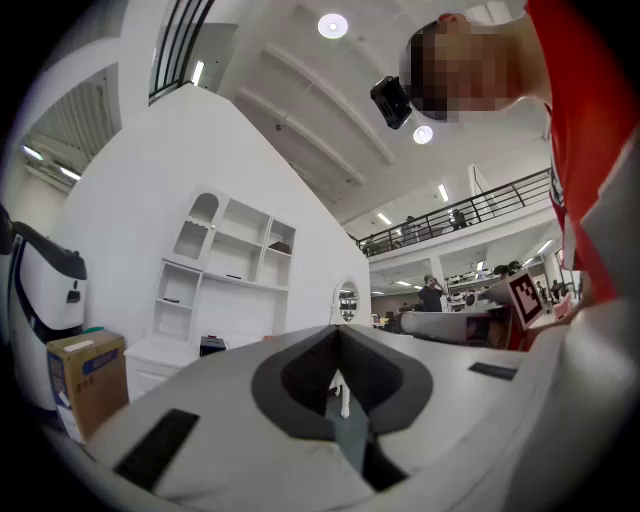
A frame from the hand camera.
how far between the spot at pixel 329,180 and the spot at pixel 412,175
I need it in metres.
2.81
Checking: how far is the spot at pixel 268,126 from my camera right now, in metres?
3.27
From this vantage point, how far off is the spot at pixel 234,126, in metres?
1.41
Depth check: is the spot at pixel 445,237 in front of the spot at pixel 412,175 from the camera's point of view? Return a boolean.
True
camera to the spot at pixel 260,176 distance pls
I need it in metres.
1.56
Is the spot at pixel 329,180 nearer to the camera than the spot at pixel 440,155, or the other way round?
spot at pixel 440,155
